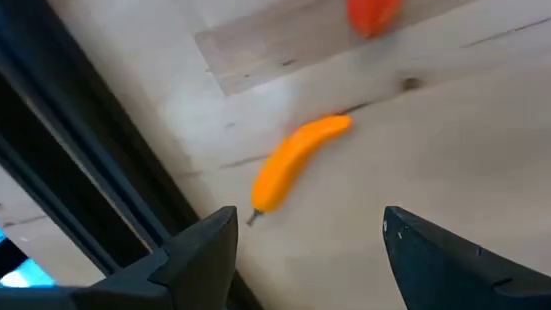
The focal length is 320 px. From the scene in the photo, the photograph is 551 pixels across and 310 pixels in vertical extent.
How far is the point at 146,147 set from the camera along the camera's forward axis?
0.156 meters

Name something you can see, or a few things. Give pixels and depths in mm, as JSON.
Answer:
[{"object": "red pepper", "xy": [373, 4], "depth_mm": 93}, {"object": "orange pepper", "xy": [298, 164], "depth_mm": 126}]

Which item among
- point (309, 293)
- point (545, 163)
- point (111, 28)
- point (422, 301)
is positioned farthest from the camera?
point (309, 293)

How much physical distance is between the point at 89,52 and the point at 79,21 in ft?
0.040

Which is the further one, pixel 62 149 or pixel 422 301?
pixel 62 149

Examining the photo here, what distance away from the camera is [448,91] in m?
0.105

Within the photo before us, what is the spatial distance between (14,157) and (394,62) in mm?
178

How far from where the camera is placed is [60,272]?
9.92 inches

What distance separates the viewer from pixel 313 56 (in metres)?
0.113

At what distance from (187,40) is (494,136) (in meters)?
0.115

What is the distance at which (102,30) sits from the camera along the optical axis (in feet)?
0.439

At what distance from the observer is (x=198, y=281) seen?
0.070 metres

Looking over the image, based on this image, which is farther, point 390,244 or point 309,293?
point 309,293

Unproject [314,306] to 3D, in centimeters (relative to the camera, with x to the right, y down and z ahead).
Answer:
(2.3, 8.8, 18.4)

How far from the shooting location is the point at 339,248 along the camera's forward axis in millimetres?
155

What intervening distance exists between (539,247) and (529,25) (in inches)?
3.40

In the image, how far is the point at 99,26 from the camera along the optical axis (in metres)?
0.133

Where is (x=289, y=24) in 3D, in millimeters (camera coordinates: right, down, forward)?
(5, -44, 110)
